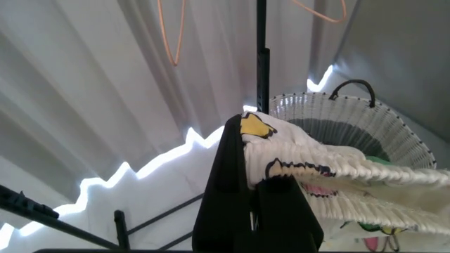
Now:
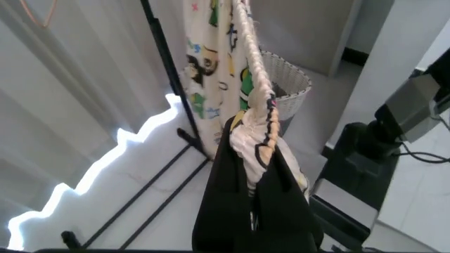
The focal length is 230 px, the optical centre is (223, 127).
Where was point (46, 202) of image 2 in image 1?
[111, 174]
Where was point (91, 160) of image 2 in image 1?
[158, 151]
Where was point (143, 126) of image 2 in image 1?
[213, 134]
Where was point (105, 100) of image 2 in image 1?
[187, 101]
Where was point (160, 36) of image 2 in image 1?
[265, 67]
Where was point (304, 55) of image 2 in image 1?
[421, 107]
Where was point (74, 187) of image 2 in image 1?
[136, 171]
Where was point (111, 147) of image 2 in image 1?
[178, 144]
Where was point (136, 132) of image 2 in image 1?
[204, 137]
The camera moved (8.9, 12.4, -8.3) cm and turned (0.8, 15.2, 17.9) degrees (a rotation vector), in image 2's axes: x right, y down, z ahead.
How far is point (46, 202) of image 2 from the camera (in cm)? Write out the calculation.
Same point in image 1: (111, 174)
Lens distortion: small
Corrected for the turn = (111, 174) rotated by (-0.8, -15.2, -17.9) degrees = (49, 235)
Shift in y = 235 - 202 = 33 px
Pixels from centre = 235 - 127 = 108 px
Depth = (focal length · move down - pixels from centre · move ahead) / shift = (230 · 12.4 - 108 · (-8.3)) / 33 = (2852 - (-896.4)) / 33 = 3748.4 / 33 = 113.6 cm
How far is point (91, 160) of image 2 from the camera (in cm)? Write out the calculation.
Same point in image 1: (158, 151)
Lens distortion: small
Corrected for the turn = (158, 151) rotated by (-0.8, -15.2, -17.9) degrees = (99, 188)
Shift in y = 188 - 160 = 28 px
Pixels from centre = 188 - 127 = 61 px
Depth = (focal length · move down - pixels from centre · move ahead) / shift = (230 · 12.4 - 61 · (-8.3)) / 28 = (2852 - (-506.3)) / 28 = 3358.3 / 28 = 119.9 cm
